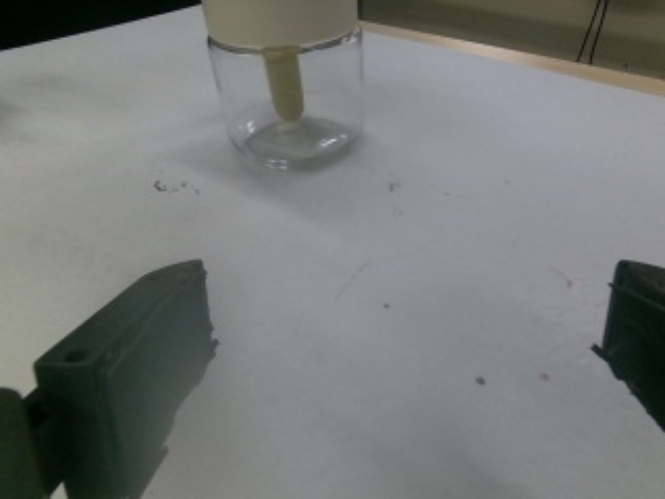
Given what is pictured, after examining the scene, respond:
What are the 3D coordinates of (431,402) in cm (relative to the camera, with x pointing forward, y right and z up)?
(14.6, 3.2, -5.0)

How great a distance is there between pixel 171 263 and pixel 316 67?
12.0 centimetres

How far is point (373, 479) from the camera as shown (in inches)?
5.08

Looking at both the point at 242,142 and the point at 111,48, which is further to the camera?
the point at 111,48

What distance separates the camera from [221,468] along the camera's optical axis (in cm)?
13.6

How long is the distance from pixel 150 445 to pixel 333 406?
0.083m

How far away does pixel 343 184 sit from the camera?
9.85 inches

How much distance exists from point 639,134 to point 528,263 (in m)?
0.158

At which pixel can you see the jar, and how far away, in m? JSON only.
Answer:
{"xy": [289, 94], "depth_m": 0.238}

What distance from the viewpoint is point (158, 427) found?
7.6cm

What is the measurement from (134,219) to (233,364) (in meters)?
0.114

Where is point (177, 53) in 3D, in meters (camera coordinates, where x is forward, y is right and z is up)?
(0.448, -0.149, 0.191)

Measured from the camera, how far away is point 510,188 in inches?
9.32

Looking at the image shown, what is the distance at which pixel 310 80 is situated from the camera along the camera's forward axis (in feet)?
0.769

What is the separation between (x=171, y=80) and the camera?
15.44 inches

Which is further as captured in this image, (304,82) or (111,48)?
(111,48)

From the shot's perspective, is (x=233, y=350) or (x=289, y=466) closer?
(x=289, y=466)

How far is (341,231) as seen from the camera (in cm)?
21.8
